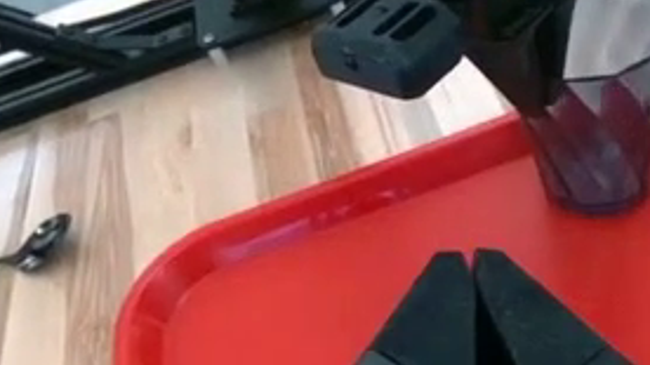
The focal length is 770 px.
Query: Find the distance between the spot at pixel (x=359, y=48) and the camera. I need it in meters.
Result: It's 0.276 m away.
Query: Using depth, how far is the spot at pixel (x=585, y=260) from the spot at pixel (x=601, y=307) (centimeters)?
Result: I get 3.0 cm.
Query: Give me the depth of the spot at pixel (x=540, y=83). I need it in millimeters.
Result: Close to 346 mm.
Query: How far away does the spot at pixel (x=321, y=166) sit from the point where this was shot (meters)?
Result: Approximately 0.518 m.
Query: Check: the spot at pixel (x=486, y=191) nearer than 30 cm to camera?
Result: no
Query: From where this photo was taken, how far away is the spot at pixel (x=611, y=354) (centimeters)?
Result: 7.2 cm, roughly.
